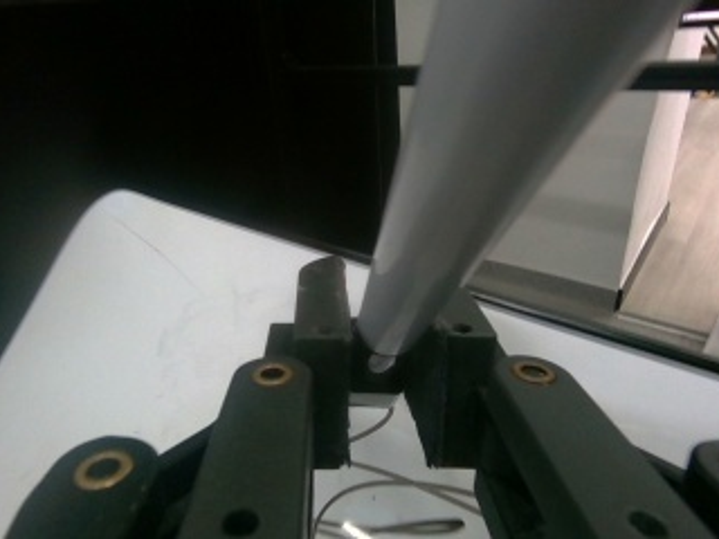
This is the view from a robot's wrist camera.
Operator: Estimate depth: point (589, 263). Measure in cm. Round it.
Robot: ~148 cm
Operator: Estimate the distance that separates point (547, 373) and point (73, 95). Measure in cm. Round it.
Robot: ~93 cm
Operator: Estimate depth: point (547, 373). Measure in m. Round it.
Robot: ~0.07 m
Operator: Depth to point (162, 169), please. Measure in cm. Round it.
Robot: ~95 cm
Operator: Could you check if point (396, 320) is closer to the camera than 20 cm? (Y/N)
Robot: Y
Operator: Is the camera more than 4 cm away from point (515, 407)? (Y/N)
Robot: Y
